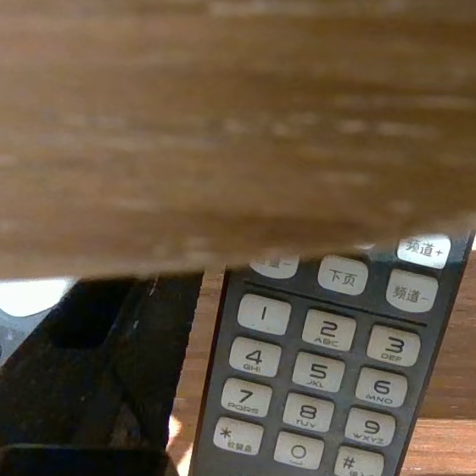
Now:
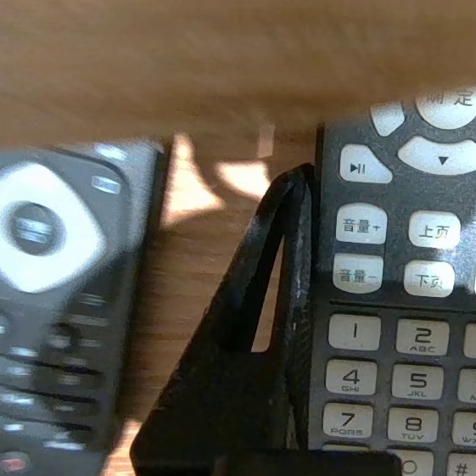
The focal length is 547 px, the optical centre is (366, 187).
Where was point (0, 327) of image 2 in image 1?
out of view
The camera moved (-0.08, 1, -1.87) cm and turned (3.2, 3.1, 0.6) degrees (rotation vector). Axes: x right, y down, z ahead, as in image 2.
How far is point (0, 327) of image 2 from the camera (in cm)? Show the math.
Same point in image 1: out of view, so can't triangulate
Estimated depth ~ 13.8 cm
